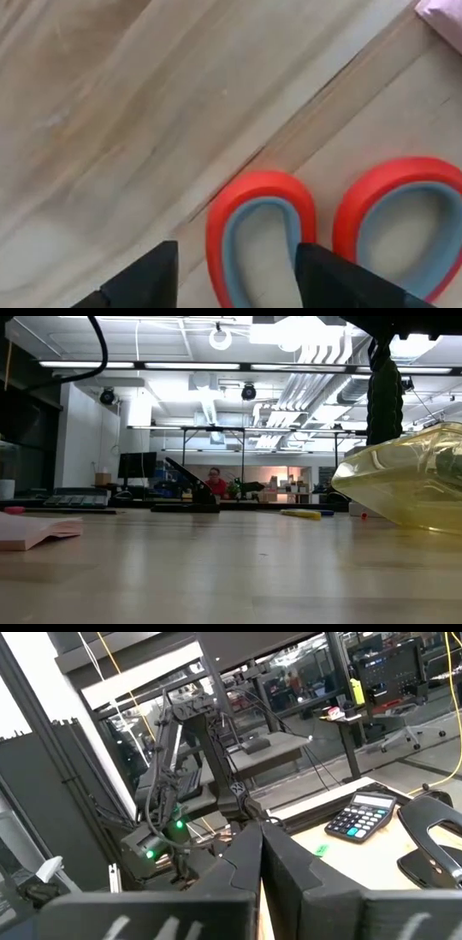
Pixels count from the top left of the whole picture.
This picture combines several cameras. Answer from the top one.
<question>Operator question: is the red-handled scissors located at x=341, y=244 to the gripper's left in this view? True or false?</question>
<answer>False</answer>
